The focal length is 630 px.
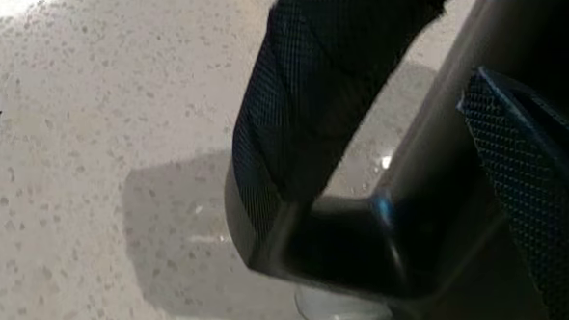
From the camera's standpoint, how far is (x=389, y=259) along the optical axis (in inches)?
7.48

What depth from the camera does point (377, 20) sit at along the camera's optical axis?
10.7 centimetres

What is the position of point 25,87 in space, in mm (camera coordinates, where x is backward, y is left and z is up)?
(-278, 123, 34)

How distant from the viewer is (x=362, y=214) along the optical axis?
19.1 centimetres

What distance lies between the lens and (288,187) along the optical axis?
13.8 cm

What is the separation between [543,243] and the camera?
0.105 metres

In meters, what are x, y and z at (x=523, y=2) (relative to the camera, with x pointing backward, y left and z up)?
(-0.134, -0.048, 0.032)

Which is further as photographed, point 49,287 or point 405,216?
point 49,287

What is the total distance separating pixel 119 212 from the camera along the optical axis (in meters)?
0.249

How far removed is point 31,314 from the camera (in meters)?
0.220

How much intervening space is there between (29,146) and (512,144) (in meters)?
0.210

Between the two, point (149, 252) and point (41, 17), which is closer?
point (149, 252)

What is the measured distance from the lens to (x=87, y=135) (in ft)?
0.881

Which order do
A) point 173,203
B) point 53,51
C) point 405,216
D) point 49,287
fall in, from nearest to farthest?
point 405,216 → point 49,287 → point 173,203 → point 53,51

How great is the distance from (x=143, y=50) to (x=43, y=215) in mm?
103

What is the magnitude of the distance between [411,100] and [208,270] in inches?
5.19

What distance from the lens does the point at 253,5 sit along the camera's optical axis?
0.335 metres

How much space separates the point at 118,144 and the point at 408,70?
0.488 ft

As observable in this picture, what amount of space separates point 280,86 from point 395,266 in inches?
3.32

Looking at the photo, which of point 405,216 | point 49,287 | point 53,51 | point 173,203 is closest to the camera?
point 405,216

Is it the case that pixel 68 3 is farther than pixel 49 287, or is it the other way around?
pixel 68 3

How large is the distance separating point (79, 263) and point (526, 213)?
0.573 ft

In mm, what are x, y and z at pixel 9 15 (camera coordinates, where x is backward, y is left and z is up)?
(-306, 146, 76)
